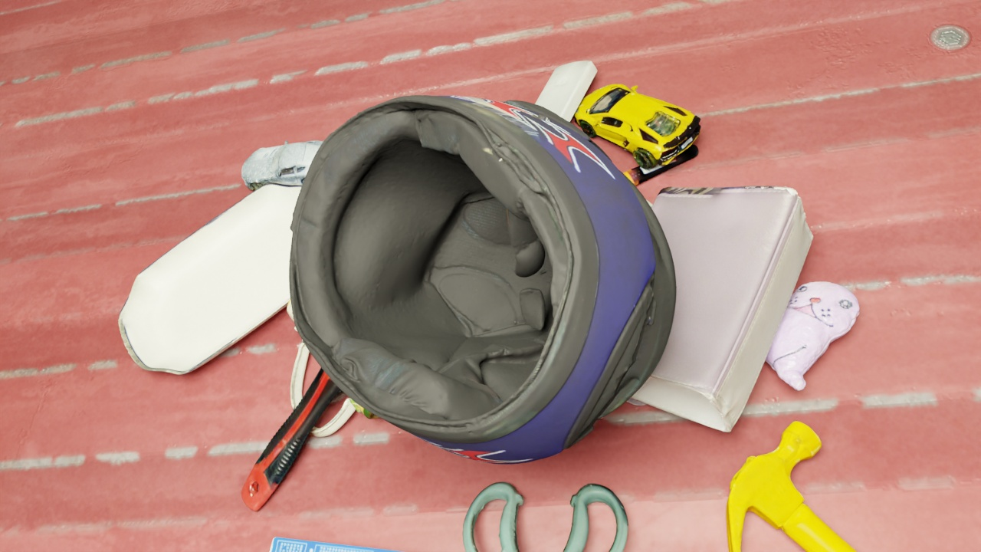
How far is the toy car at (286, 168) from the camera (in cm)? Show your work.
Endpoints: (245, 184), (322, 141)
True size ≈ 10.6 cm
Size in pixels = √((322 − 245)² + (184 − 141)²) = 88 px
Focal length ≈ 700 px
Distance from the camera = focal length × true size ÷ size in pixels = 700 × 10.6 ÷ 88 = 84.3 cm
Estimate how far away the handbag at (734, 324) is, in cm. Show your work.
Endpoints: (735, 186), (711, 428)
True size ≈ 21.4 cm
Size in pixels = √((735 − 711)² + (428 − 186)²) = 243 px
Distance from the camera = focal length × true size ÷ size in pixels = 700 × 21.4 ÷ 243 = 61.6 cm
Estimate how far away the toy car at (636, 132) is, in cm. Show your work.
Endpoints: (586, 95), (686, 150)
True size ≈ 12.2 cm
Size in pixels = √((686 − 586)² + (150 − 95)²) = 114 px
Distance from the camera = focal length × true size ÷ size in pixels = 700 × 12.2 ÷ 114 = 74.9 cm
